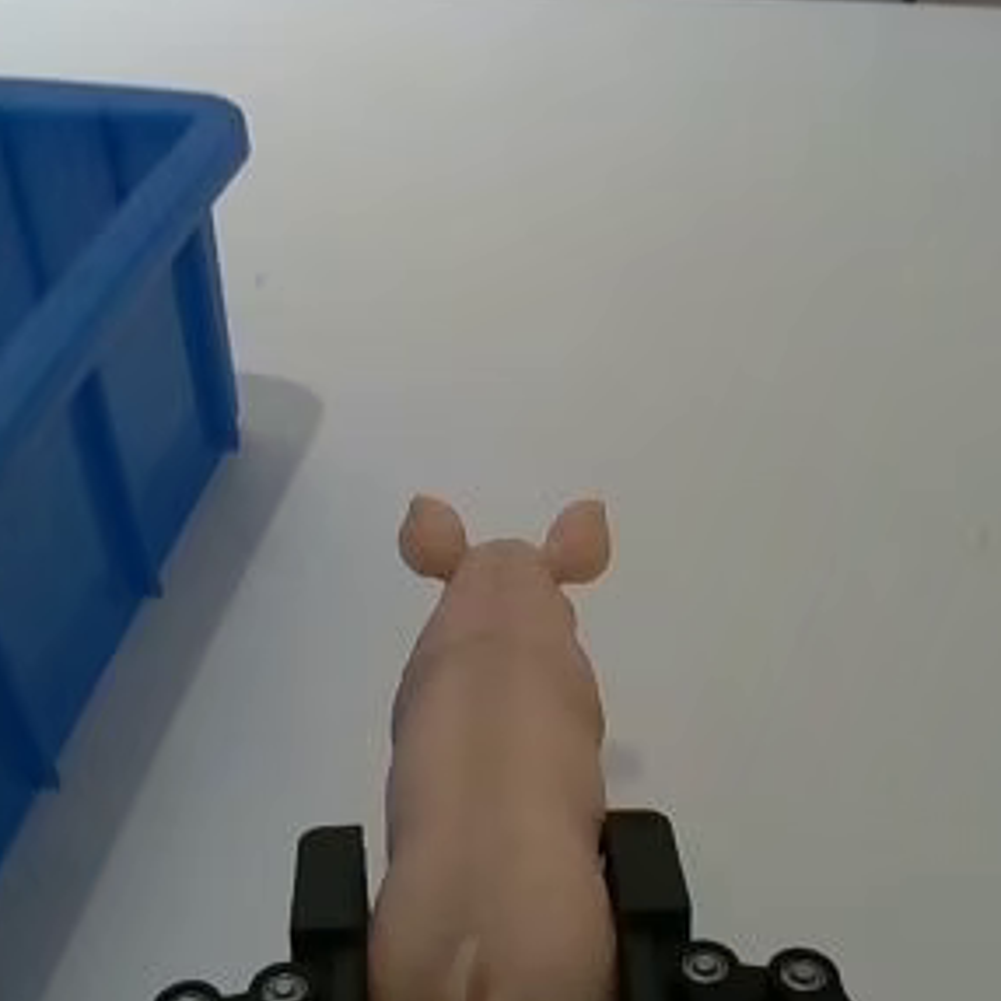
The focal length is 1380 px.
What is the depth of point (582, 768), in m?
0.170
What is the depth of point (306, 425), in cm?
31.0
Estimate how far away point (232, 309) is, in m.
0.348
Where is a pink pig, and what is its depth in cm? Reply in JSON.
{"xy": [495, 925], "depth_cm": 15.4}
